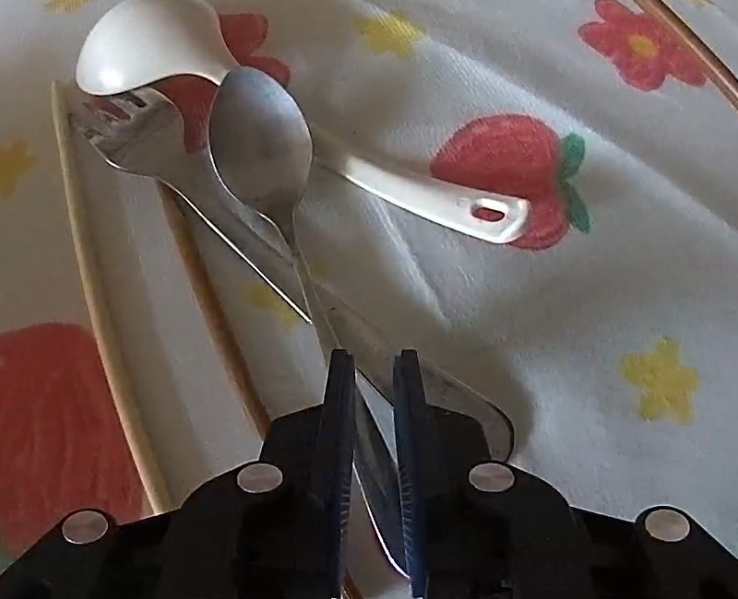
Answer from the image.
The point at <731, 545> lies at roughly 12.9 cm from the camera.
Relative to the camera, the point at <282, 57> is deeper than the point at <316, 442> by 9.3 cm.
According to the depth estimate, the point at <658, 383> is 14.7 cm from the camera.
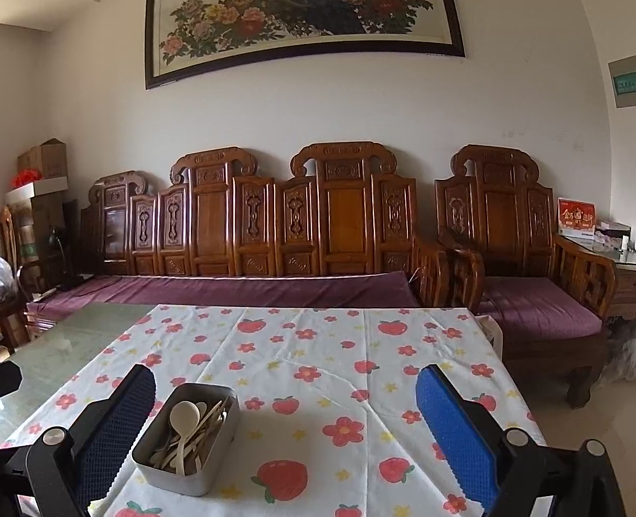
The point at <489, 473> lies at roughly 6.2 cm from the camera.
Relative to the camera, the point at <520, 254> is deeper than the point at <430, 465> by 103.1 cm.
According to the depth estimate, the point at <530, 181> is 140.2 cm from the camera.
